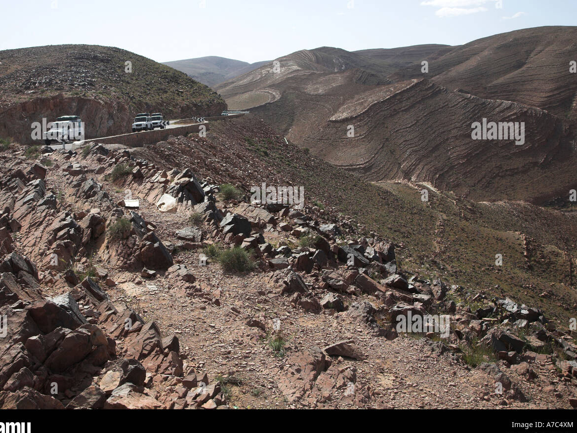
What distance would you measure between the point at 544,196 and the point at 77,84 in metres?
45.6

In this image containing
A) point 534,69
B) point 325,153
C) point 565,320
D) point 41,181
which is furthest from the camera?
point 534,69

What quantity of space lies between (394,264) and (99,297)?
977cm

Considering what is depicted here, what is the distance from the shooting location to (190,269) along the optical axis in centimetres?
1037

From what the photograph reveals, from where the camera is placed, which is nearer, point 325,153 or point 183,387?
point 183,387

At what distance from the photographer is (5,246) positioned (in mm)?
9561

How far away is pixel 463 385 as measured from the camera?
25.6 feet

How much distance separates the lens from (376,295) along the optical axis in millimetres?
11186

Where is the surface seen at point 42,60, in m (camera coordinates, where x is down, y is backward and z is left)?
(-13.56, -40.31, 21.32)

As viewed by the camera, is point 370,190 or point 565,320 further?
point 370,190

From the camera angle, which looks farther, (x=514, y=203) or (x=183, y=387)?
(x=514, y=203)

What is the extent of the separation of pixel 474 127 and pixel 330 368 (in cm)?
5512

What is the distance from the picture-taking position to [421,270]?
72.2 feet

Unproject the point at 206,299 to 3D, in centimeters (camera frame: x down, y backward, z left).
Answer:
(161, -904, 158)

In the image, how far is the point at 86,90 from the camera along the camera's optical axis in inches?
1271

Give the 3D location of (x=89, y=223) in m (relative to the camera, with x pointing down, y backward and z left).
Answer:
(0.17, -11.30, 4.84)

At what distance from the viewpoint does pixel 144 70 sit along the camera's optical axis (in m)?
46.7

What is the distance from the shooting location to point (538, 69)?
244 feet

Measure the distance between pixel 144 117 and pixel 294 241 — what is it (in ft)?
60.9

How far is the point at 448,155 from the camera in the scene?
2108 inches

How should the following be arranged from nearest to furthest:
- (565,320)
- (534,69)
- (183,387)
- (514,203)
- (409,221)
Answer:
(183,387) < (565,320) < (409,221) < (514,203) < (534,69)

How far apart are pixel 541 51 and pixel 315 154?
5103cm

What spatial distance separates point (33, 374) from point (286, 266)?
256 inches
